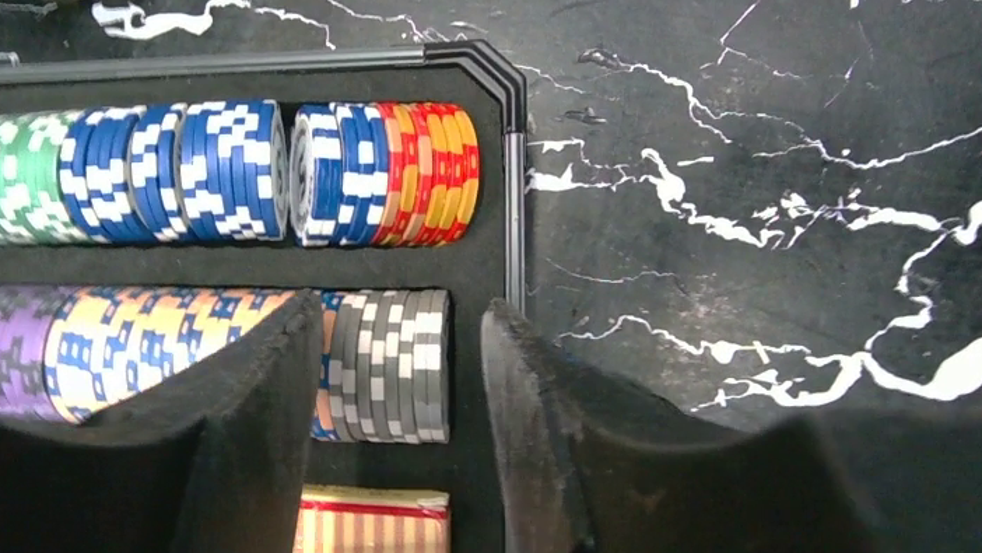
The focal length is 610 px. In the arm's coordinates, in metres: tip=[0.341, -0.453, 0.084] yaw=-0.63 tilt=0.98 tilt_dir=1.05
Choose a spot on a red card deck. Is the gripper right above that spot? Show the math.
Red card deck: at (371, 522)
Spot straight below the gripper: (401, 307)
Gap right in the picture: about -0.008 m
Gap up in the picture: about -0.054 m
Picture right, in the arm's axes = (cos(yaw), sin(yaw)) = (cos(-0.63), sin(-0.63)) = (0.808, -0.589)
Picture up, in the arm's axes = (-sin(yaw), cos(yaw)) = (0.589, 0.808)
Move = gap right * picture right + gap up * picture up = -0.008 * (0.808, -0.589) + (-0.054) * (0.589, 0.808) = (-0.038, -0.039) m
New position = tip + move = (0.341, -0.453) + (-0.038, -0.039) = (0.303, -0.492) m
Length of the move = sqrt((-0.038)^2 + (-0.039)^2) = 0.054 m
Lined up (within 0.02 m)? 0.054 >= 0.02, so no
